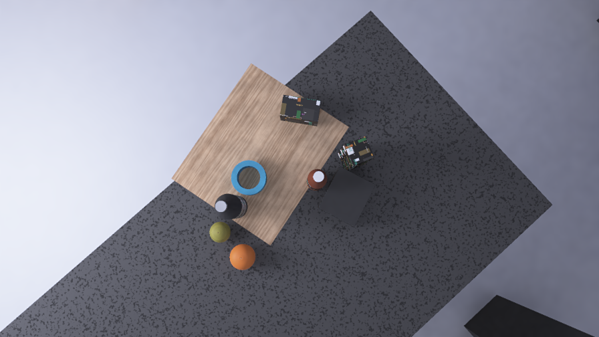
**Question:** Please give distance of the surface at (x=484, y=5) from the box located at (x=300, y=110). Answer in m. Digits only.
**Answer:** 1.59

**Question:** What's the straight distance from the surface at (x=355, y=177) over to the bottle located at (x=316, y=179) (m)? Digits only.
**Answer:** 0.20

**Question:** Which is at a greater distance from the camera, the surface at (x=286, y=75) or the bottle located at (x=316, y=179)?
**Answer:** surface at (x=286, y=75)

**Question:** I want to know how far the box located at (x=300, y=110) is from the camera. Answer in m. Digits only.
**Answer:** 1.44

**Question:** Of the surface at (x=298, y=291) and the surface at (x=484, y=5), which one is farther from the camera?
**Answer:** surface at (x=484, y=5)

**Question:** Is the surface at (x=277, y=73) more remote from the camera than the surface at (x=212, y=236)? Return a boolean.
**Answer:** true

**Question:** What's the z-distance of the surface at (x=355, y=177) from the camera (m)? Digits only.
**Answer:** 1.42

